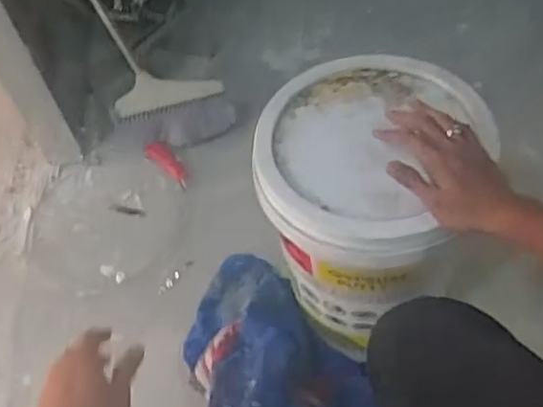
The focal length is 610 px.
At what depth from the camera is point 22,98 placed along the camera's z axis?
1.168 meters

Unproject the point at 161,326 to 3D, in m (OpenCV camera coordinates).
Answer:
(-0.189, 0.211, 1.046)

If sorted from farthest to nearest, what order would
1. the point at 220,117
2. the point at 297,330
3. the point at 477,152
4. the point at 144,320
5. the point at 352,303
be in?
the point at 220,117
the point at 144,320
the point at 297,330
the point at 352,303
the point at 477,152

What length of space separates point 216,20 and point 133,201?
1.242ft

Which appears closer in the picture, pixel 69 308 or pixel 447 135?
pixel 447 135

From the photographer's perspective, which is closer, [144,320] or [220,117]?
[144,320]

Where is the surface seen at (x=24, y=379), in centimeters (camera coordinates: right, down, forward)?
(-39.6, 28.2, 97.7)

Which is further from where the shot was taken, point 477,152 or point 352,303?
point 352,303

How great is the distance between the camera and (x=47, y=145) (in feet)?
4.236

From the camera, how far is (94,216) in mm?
1124

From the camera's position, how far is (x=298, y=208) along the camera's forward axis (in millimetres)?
681

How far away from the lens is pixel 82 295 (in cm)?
103.7

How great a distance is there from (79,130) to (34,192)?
15.0 cm

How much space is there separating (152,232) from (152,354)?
0.212 meters

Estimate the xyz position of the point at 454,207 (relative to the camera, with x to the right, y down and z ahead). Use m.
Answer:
(0.185, 0.004, 0.615)

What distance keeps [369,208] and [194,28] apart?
62.2 cm

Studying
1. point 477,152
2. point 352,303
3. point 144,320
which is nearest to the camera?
point 477,152

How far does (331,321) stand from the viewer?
2.963ft

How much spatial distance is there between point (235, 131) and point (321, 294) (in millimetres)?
479

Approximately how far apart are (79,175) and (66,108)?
0.441ft

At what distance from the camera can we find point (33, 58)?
108.0 centimetres

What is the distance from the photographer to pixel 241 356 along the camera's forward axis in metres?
0.882

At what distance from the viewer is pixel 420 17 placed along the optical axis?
116.6cm
